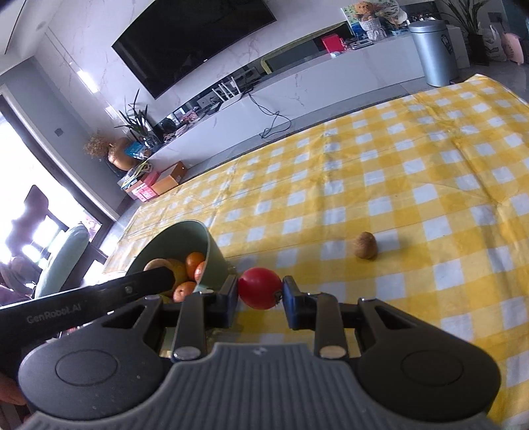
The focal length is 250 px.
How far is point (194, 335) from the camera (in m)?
0.065
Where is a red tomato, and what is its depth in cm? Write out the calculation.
Pixel: (260, 287)
Endpoints: (260, 267), (260, 310)
Size in pixels = 310 - 267 = 43 px
Real size: about 2.5 cm
Distance from the camera = focal length * real size / size in pixels = 250 * 2.5 / 43 = 14.5 cm
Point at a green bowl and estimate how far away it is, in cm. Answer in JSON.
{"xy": [215, 251], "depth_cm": 29.0}
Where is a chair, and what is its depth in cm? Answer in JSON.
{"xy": [62, 251], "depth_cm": 81.0}
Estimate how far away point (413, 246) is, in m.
0.227
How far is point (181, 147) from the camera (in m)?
2.001
